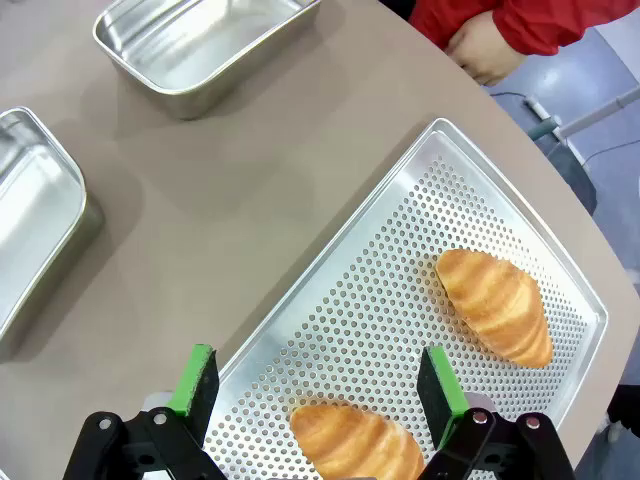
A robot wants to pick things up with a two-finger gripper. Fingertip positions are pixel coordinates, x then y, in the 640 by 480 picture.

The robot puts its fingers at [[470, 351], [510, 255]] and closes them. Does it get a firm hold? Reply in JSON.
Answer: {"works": true}

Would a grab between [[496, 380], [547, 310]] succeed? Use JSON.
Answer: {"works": false, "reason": "off_balance"}

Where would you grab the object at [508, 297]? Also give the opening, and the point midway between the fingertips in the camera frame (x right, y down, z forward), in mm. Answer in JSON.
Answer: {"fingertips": [[489, 361], [496, 253]], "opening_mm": 90, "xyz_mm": [143, 50, 272]}

